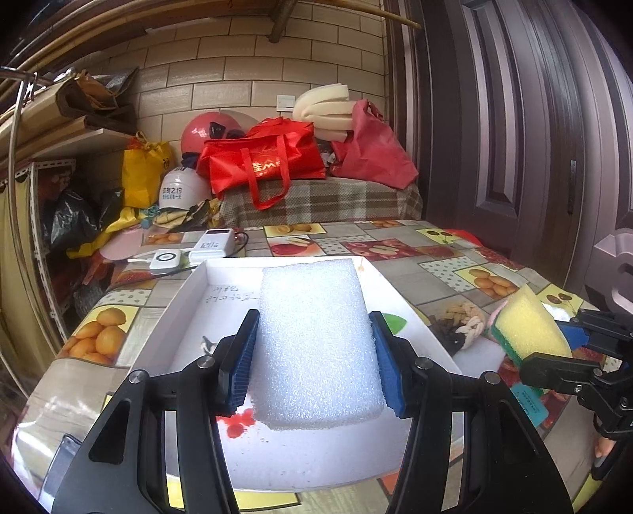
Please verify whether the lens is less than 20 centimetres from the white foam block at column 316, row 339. yes
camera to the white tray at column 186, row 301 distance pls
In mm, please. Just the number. 262
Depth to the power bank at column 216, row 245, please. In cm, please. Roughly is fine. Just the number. 41
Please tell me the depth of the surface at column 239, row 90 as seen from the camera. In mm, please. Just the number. 874
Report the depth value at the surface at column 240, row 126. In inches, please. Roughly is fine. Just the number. 32
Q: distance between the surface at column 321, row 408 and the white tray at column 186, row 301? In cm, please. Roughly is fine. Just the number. 24
